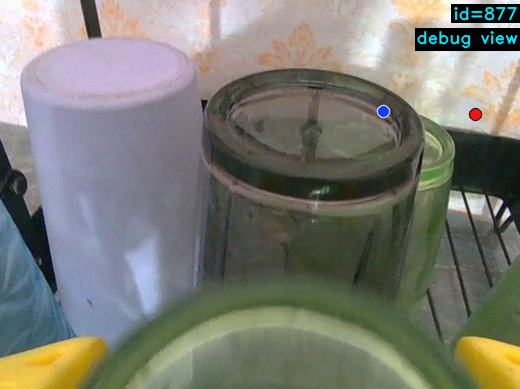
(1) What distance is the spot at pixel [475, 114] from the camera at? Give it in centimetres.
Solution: Approximately 29.8 cm.
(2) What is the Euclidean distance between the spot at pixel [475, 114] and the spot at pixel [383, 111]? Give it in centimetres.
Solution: Best guess: 21.1 cm.
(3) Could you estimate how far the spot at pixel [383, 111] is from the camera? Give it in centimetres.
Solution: I'd say 12.3 cm.
